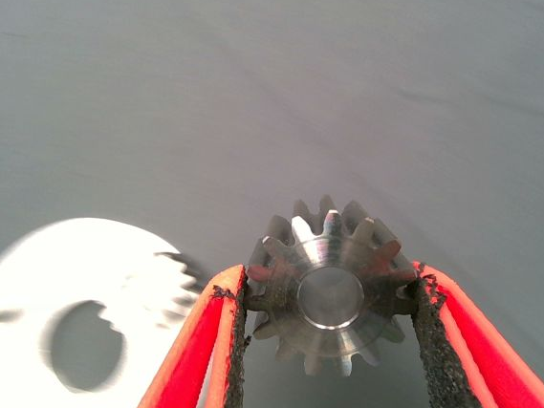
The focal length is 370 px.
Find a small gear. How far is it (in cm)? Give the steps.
Position in the image: (330, 272)
Opposite edges: (279, 342), (385, 226)
Apparent size = sqrt((385 - 279)^2 + (342 - 226)^2) = 157 px
Actual size ≈ 3.8 cm
Depth = focal length * actual size / apparent size = 370 * 3.8 / 157 = 9.0 cm
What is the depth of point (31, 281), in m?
0.21
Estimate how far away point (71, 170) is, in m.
0.23
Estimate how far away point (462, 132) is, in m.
0.22
